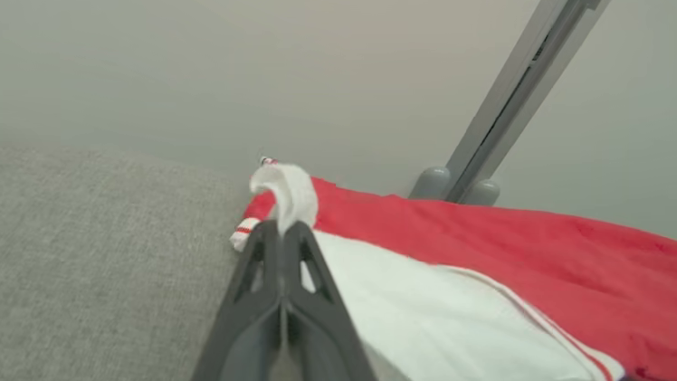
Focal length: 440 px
- depth reading for the slanting grey post located at (555, 28): 52.2 cm
- sensor-to-spot at pixel (145, 368) distance: 14.2 cm
- the spot at pixel (439, 135) depth from viewpoint: 59.0 cm
- the spot at pixel (368, 128) depth from viewpoint: 57.8 cm
- distance camera to the spot at pixel (299, 42): 50.6 cm
